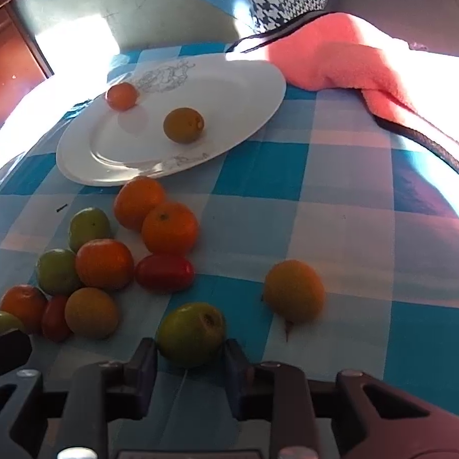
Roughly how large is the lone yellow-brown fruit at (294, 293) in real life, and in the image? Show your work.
Physical span: about 3.1 cm
Endpoints: (276, 264), (312, 321)
Span in pixels = sqrt((312 - 276)^2 + (321 - 264)^2) = 67 px
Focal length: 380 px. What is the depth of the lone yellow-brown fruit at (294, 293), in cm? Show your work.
Depth = focal length * physical span / span in pixels = 380 * 3.1 / 67 = 17.6 cm
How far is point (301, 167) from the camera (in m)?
0.228
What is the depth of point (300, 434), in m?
0.065
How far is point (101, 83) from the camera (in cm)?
41.4
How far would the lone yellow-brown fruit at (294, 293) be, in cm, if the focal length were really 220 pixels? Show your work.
Depth = focal length * physical span / span in pixels = 220 * 3.1 / 67 = 10.2 cm
